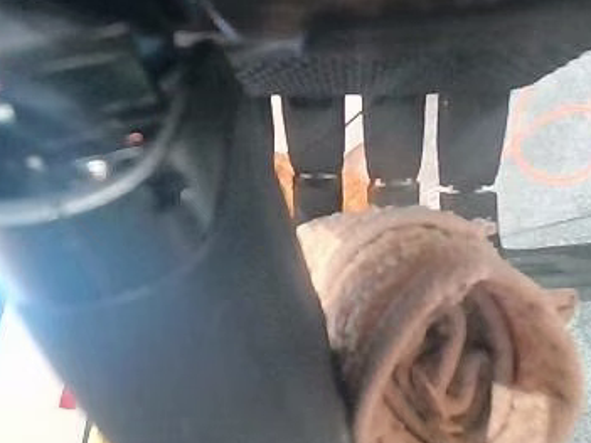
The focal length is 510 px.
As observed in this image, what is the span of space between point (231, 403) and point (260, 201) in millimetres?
28

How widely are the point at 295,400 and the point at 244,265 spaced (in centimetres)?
2.5

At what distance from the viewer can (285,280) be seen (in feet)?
0.227

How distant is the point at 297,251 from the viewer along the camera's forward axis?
7.3 centimetres

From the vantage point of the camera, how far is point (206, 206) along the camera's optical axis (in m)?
0.056

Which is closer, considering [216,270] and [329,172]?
[216,270]

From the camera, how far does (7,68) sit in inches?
2.14

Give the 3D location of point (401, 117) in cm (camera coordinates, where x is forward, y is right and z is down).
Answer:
(11.8, 2.5, -2.5)

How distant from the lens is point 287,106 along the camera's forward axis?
11.7cm

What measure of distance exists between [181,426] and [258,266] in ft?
0.081

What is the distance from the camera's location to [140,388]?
6.4 cm

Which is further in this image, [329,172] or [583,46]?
[329,172]

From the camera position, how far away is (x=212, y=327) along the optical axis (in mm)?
62

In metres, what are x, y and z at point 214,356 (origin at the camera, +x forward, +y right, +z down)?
(0.064, -0.010, 0.017)

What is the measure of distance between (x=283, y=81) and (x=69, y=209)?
0.031 metres

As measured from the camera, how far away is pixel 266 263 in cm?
6.6

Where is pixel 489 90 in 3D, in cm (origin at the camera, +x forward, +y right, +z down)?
(7.6, 3.0, -2.0)

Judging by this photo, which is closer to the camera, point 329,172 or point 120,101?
point 120,101

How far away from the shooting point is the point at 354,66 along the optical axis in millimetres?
62

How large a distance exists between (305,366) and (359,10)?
0.050 meters
